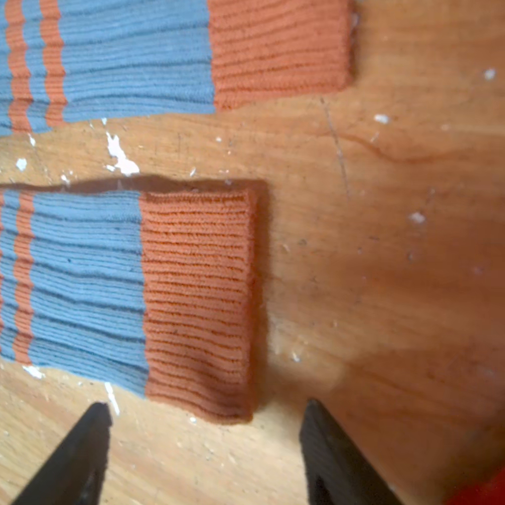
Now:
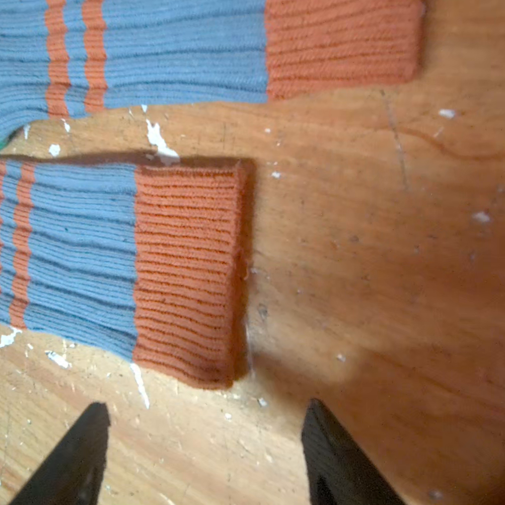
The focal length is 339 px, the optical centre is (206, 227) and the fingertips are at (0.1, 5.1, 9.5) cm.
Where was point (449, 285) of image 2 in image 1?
[391, 285]
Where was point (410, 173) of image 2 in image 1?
[350, 178]
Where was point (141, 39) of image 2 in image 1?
[96, 55]
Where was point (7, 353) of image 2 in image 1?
out of view
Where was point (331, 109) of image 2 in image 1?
[275, 117]
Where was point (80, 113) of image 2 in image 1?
[43, 128]
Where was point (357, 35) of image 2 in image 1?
[292, 47]
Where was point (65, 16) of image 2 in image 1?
[24, 34]
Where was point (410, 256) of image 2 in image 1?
[354, 257]
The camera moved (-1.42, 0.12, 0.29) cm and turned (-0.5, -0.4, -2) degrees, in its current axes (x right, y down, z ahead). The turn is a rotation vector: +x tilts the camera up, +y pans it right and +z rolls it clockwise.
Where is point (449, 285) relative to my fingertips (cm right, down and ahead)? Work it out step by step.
Same point in image 1: (391, 285)
Lens distortion: small
With the camera's turn undone = (391, 285) rotated by (0.5, 0.4, 2) degrees = (392, 289)
Shift in x = 392 - 449 = -57 px
Pixels from centre = 392 - 206 = 186 px
Depth = (focal length * move right - pixels from centre * move ahead) / shift = (339 * (-1.42) - 186 * 0.29) / (-57) = (-481.38 - 53.94) / (-57) = -535.32 / (-57) = 9.4 cm
Right of the camera = (x - centre x) * depth / focal length = (449 - 206) * 9.4 / 339 = 6.7 cm
Down from the camera = (y - centre y) * depth / focal length = (285 - 227) * 9.4 / 339 = 1.6 cm
Offset = (right, down, depth) - fingertips = (6.7, 1.6, 9.4) - (0.1, 5.1, 9.5) = (6.6, -3.5, -0.1) cm
Between the fingers? no
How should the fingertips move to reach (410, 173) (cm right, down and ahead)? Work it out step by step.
Same point in image 1: (350, 178)
Lens distortion: small
With the camera's turn undone = (350, 178) rotated by (0.5, 0.4, 2) degrees = (355, 180)
Shift in x = 355 - 410 = -55 px
Pixels from centre = 355 - 206 = 149 px
Depth = (focal length * move right - pixels from centre * move ahead) / shift = (339 * (-1.42) - 149 * 0.29) / (-55) = (-481.38 - 43.21) / (-55) = -524.59 / (-55) = 9.5 cm
Right of the camera = (x - centre x) * depth / focal length = (410 - 206) * 9.5 / 339 = 5.7 cm
Down from the camera = (y - centre y) * depth / focal length = (173 - 227) * 9.5 / 339 = -1.5 cm
Offset = (right, down, depth) - fingertips = (5.7, -1.5, 9.5) - (0.1, 5.1, 9.5) = (5.6, -6.6, 0.0) cm
Between the fingers? no
